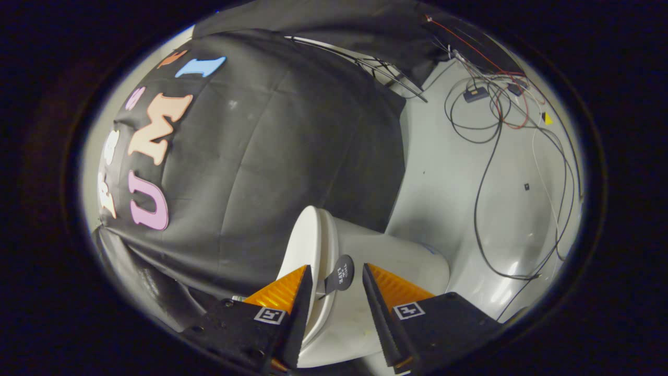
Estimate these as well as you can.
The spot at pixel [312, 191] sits 523 mm from the camera.
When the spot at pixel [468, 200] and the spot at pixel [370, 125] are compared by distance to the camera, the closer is the spot at pixel [468, 200].
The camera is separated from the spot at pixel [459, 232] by 312 mm.
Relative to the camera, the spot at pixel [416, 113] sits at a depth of 650 mm.
